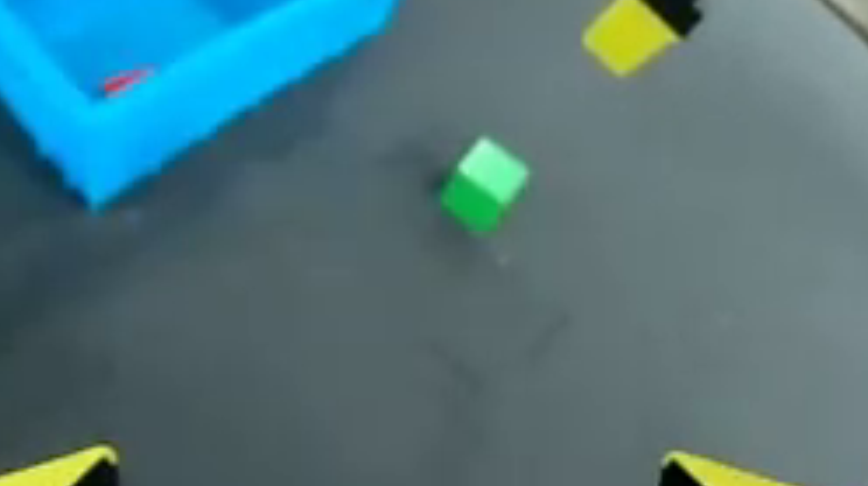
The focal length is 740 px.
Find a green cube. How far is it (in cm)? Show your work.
Position in the image: (484, 183)
Edges: (458, 219), (509, 152)
Span in pixels = √((509 − 458)² + (219 − 152)²) = 84 px
Real span ≈ 4.3 cm
Distance = focal length × real span / span in pixels = 740 × 4.3 / 84 = 37.9 cm
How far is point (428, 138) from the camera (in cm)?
41.5
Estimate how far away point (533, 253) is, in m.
0.389
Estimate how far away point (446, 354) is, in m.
0.336
